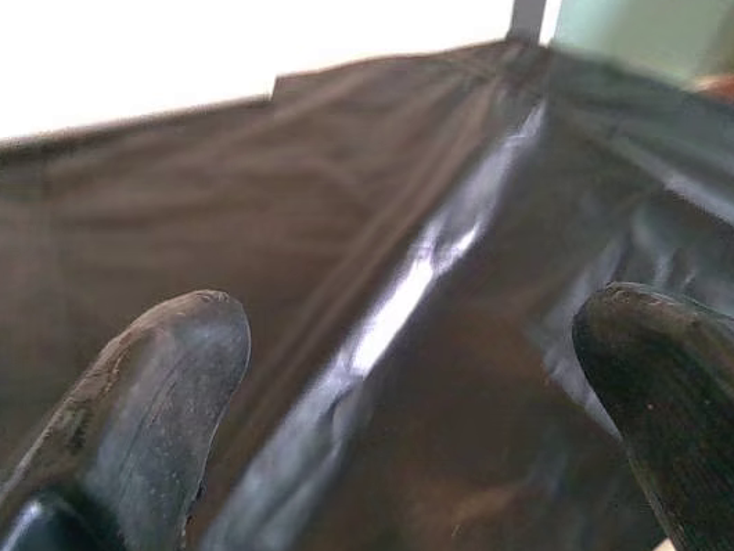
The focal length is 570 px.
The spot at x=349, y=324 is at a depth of 26 centimeters.
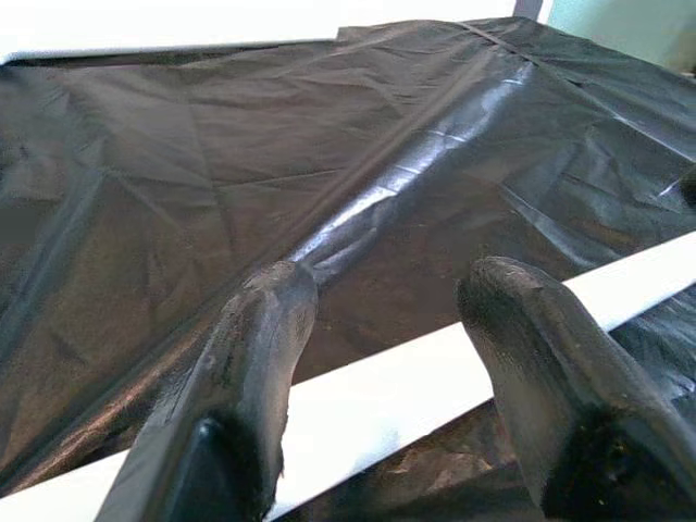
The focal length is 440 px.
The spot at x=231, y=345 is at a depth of 7 centimeters.
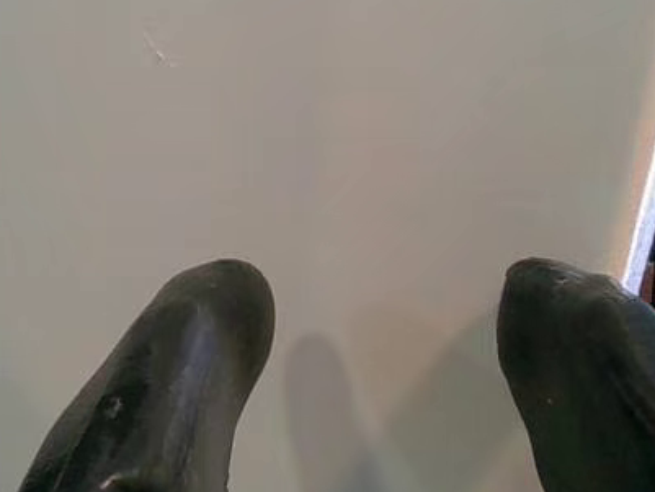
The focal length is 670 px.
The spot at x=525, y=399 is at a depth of 9 centimeters.
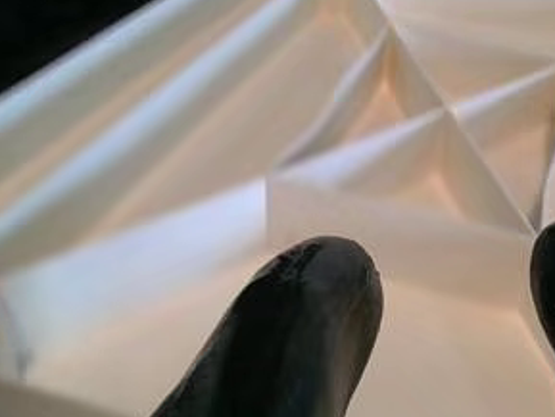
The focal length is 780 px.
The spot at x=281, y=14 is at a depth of 43 centimeters.
